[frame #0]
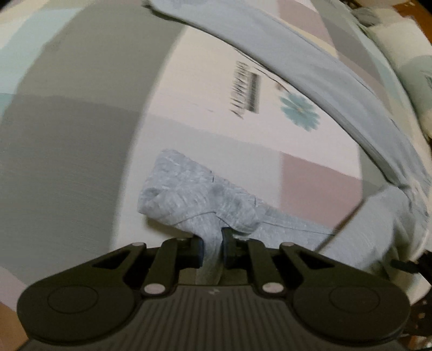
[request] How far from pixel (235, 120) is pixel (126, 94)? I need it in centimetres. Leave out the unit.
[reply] 14.3
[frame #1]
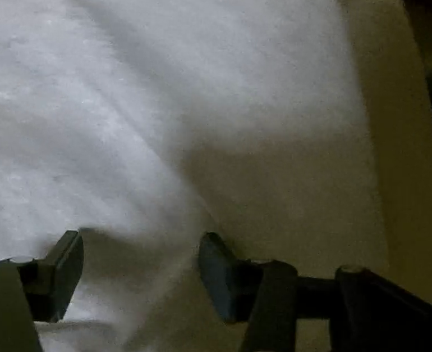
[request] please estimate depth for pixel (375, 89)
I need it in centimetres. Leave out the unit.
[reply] 21.5
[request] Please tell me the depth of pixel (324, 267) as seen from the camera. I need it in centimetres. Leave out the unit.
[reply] 18.3
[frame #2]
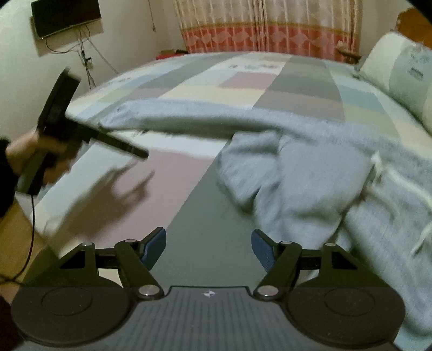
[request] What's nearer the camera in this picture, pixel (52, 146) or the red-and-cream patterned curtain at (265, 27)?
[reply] pixel (52, 146)
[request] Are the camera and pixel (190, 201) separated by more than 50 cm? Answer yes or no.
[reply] No.
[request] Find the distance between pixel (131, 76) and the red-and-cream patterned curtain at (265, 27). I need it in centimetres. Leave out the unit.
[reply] 174.1
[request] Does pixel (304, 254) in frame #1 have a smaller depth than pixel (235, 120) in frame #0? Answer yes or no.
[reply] Yes.
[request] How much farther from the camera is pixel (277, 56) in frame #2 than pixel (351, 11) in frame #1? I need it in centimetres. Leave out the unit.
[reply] 83.6
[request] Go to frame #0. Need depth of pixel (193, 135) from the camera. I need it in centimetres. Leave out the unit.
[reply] 23.1
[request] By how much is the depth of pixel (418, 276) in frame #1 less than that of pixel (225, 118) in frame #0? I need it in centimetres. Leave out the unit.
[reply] 5.4
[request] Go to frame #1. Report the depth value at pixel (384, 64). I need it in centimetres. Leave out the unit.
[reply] 22.0
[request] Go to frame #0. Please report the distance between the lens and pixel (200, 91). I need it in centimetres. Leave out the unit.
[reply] 24.6
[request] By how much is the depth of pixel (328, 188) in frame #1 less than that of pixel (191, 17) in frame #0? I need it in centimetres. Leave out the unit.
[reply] 8.0
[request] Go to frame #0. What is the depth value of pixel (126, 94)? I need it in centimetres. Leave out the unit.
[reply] 22.2
